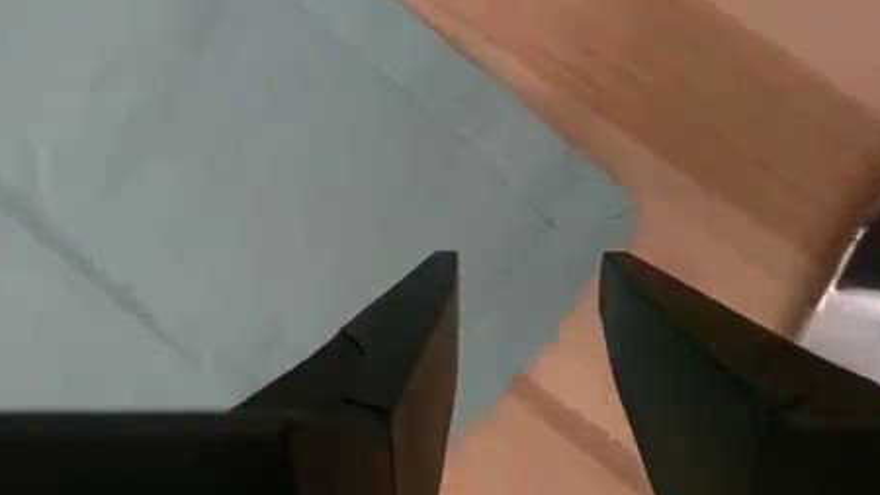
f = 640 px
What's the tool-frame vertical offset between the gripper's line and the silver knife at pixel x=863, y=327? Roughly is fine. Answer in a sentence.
The tool-frame vertical offset from the gripper line to the silver knife comes out to 19 mm down.
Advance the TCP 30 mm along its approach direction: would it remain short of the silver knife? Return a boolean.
False
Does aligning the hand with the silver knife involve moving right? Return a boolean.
True
